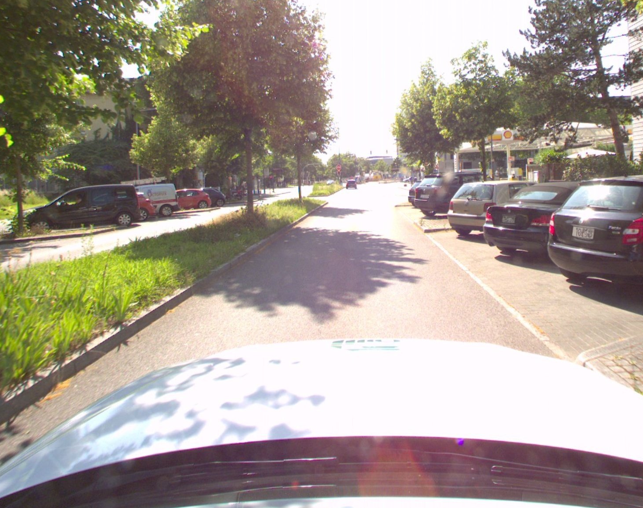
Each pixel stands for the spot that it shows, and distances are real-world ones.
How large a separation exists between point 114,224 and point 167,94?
7781 mm

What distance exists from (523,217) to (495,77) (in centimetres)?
737

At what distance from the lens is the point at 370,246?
9.82m

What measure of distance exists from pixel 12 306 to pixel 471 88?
13244mm

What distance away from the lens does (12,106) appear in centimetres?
372

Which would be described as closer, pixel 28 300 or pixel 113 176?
pixel 28 300

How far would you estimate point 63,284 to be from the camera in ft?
18.7

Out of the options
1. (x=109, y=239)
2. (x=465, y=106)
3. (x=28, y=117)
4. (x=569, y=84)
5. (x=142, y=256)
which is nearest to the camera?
(x=28, y=117)

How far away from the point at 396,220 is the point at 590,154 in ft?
52.2

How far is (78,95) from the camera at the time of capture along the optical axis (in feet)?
15.8

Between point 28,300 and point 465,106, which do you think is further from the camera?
point 465,106

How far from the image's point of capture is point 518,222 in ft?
23.7

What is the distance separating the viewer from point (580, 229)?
17.1 feet

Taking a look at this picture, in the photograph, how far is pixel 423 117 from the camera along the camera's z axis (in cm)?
2237

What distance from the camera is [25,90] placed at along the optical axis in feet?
13.7

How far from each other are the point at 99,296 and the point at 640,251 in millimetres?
6071

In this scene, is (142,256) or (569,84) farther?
(569,84)

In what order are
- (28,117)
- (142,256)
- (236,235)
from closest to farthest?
(28,117)
(142,256)
(236,235)

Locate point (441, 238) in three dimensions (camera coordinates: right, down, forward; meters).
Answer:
(3.07, -0.40, 10.70)

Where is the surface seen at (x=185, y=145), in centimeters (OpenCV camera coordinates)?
(-790, -634, 2507)

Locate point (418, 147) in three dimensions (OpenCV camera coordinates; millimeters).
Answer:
(5721, -6112, 23836)

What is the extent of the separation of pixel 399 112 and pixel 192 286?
21311 mm

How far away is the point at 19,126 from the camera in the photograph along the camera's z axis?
11.9 feet
